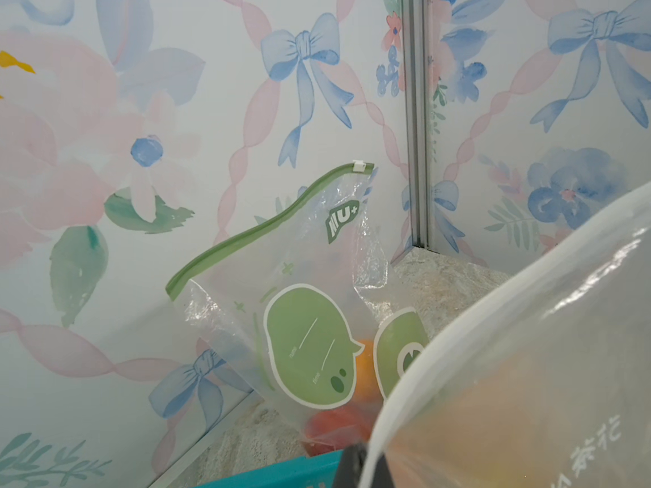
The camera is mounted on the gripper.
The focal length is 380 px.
1. I need to know which of pixel x=149, y=34 and pixel x=483, y=35 is farther from the camera.
Pixel x=483, y=35 is deeper.
2. Between pixel x=410, y=317 and pixel x=335, y=106, which is at greater depth?
Pixel x=335, y=106 is more distant.
3. Quick one: depth of pixel x=71, y=16?
Around 0.339 metres.
4. Depth to pixel x=457, y=31, please.
Pixel x=457, y=31 sits about 0.611 metres away.
5. distance from camera to pixel x=163, y=326?
It's about 0.454 metres away.
6. How far is pixel x=483, y=35 from pixel x=410, y=317?
Close to 0.451 metres.
7. I'm wondering how far pixel x=163, y=326 is from pixel x=457, y=31.
That's roughly 0.601 metres.
